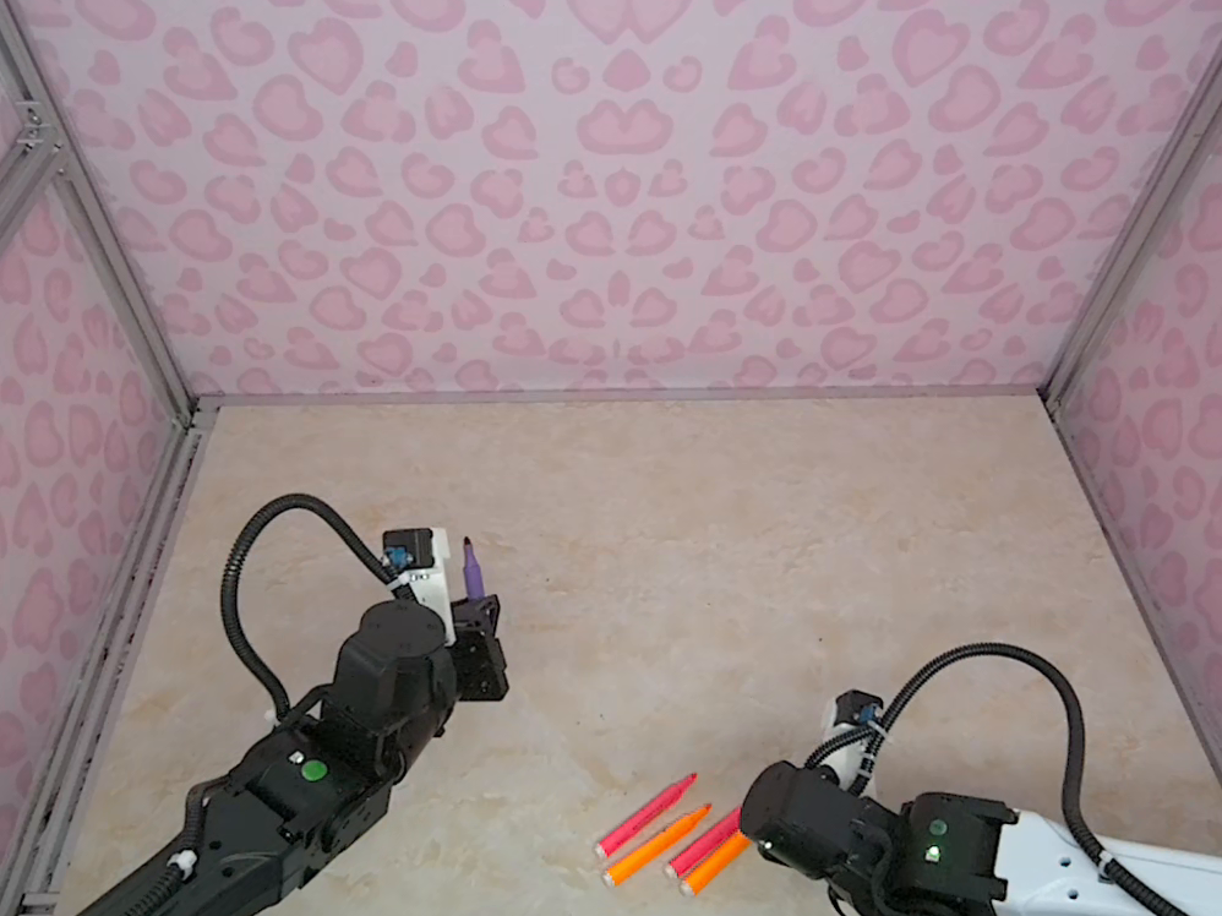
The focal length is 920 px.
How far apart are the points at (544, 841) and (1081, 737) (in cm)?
47.6
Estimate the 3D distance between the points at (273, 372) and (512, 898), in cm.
74.6
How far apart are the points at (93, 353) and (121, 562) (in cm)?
25.7
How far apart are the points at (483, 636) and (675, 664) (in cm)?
35.7
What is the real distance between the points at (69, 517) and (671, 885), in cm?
75.7
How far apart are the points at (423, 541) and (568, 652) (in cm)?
34.7
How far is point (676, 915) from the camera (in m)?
0.820
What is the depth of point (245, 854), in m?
0.518
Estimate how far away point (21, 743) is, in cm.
93.2
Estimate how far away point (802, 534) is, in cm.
109.1
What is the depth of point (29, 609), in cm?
95.1
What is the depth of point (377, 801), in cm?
59.0
